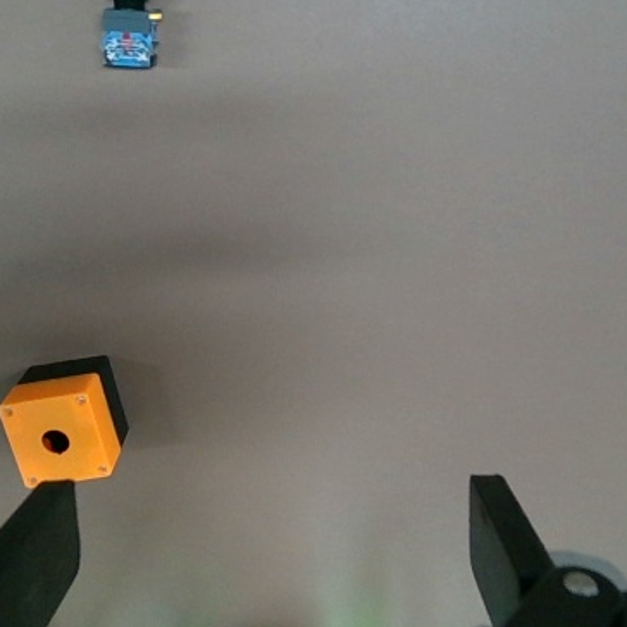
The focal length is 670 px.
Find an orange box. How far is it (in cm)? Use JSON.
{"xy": [62, 417], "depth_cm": 51.7}
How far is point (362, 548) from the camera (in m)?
0.65
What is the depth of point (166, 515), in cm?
62.6
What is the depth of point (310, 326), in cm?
57.0
